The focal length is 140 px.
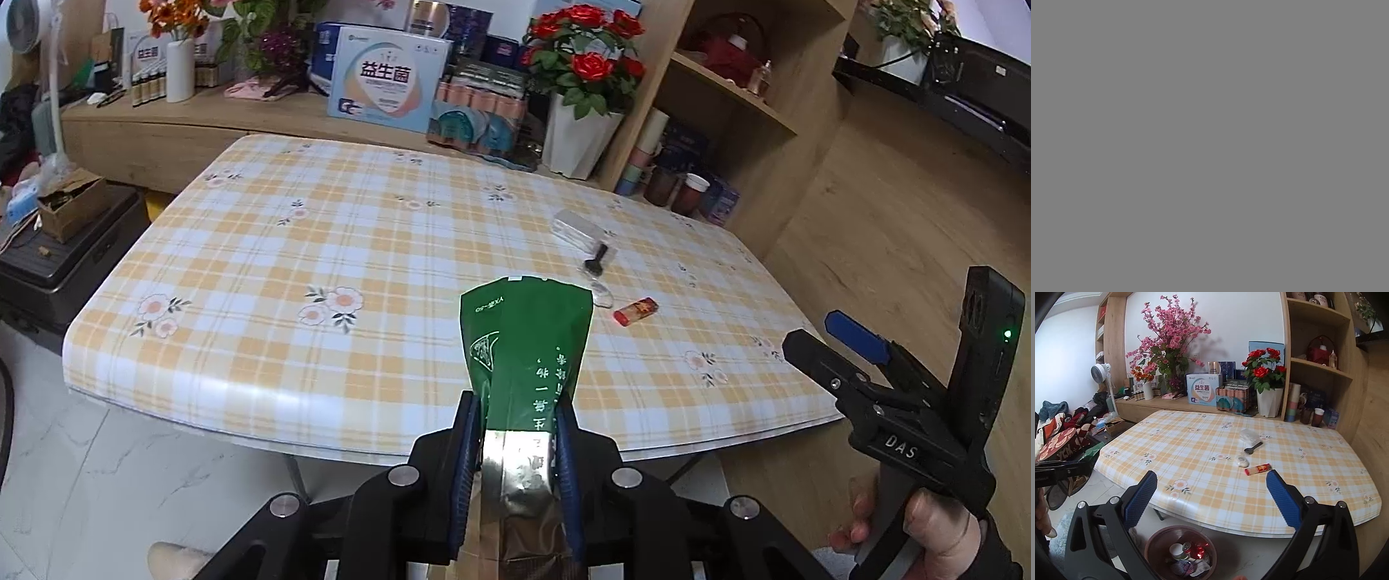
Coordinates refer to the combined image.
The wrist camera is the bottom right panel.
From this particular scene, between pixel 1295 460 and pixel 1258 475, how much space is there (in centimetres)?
16.4

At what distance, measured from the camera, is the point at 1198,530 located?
41.5cm

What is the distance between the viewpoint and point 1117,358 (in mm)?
1486

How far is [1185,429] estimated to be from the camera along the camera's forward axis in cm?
62.6

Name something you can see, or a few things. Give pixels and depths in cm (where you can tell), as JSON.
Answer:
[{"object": "black spoon", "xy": [1253, 447], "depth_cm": 47.9}, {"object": "clear plastic bag", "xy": [1249, 435]}, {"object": "trash bin", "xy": [1156, 540], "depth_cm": 37.4}, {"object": "rose pot", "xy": [1268, 398], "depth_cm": 72.1}, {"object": "checked table", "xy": [1190, 451], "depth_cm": 47.5}, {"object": "fan", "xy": [1100, 373]}]

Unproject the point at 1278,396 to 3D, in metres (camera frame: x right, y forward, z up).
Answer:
(0.382, 0.706, 0.220)

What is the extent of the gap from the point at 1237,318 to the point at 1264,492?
1229mm

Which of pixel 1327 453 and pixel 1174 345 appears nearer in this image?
pixel 1327 453

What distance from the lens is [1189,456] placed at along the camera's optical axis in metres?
0.447

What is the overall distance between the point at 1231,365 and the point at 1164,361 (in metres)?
0.593

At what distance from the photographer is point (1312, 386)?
0.781 metres

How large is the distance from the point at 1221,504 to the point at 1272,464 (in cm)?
21.3

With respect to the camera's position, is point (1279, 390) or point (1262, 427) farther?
point (1279, 390)

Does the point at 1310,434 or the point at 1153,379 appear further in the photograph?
the point at 1153,379

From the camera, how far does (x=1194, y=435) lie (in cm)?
57.2

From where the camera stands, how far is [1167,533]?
41.4 cm

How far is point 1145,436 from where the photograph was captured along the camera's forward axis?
0.571 meters

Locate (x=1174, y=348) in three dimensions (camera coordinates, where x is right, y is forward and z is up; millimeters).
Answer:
(-332, 1003, 755)
